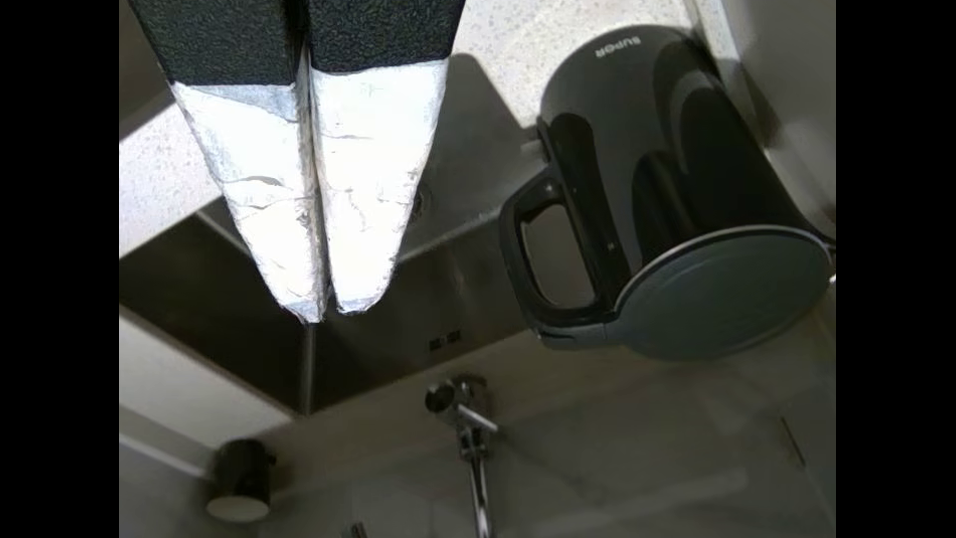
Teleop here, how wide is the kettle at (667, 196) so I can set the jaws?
194 millimeters
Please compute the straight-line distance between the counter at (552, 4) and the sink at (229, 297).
623 millimeters
